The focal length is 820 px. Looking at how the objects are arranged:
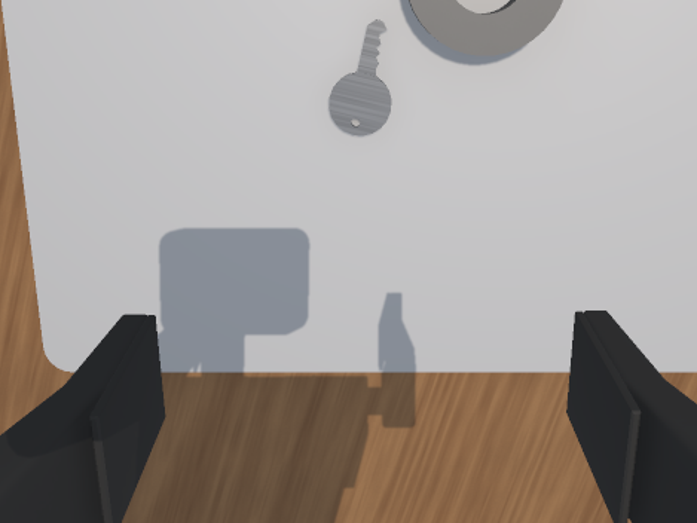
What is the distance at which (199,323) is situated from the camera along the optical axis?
39.2 centimetres

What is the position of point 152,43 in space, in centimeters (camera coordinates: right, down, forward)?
(-8.5, -9.4, 35.4)

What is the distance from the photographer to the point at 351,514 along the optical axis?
423 millimetres

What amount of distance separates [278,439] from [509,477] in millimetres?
117

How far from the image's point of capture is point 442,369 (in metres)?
0.393

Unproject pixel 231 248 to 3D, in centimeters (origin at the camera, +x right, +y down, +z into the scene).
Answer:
(-5.4, -0.6, 38.0)

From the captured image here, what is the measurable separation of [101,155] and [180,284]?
6.9cm

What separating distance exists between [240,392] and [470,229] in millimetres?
138

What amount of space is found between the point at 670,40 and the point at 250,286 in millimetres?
216

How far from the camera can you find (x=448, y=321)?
15.19 inches

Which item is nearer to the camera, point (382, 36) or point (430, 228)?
point (382, 36)

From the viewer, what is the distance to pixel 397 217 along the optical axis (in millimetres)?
372

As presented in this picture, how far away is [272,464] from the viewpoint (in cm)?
41.6

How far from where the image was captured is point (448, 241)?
374 millimetres

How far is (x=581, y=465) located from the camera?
40.8 centimetres
